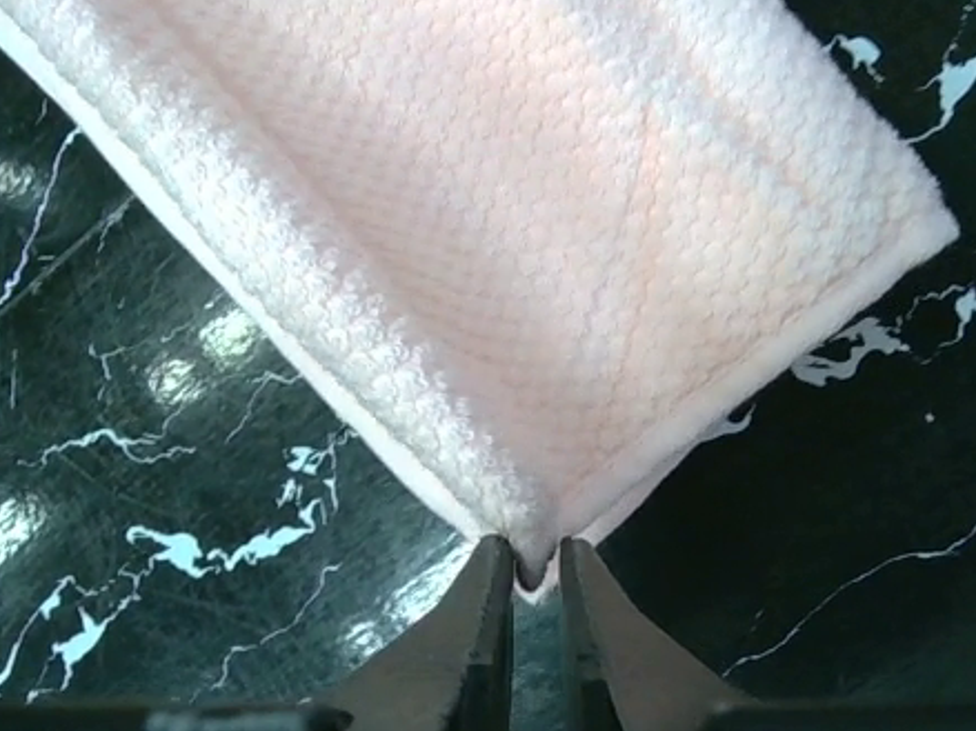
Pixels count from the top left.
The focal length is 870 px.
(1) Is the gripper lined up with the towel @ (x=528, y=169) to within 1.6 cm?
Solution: nope
